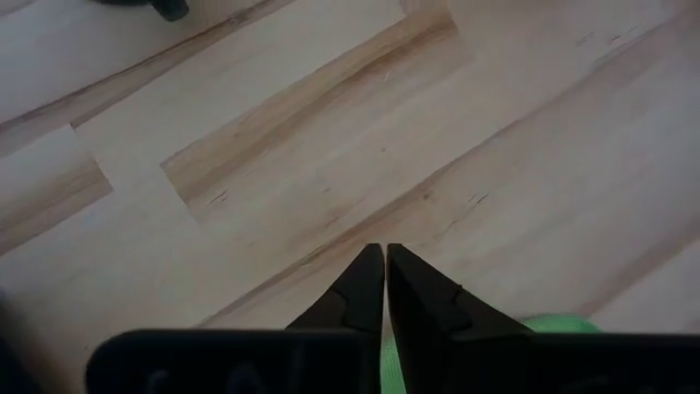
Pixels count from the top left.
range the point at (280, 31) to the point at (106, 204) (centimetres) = 15
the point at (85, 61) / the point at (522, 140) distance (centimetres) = 27
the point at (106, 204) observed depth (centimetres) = 20
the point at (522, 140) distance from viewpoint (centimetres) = 23
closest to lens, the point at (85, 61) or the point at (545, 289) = point at (85, 61)
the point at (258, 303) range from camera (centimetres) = 21
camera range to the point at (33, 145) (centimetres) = 20
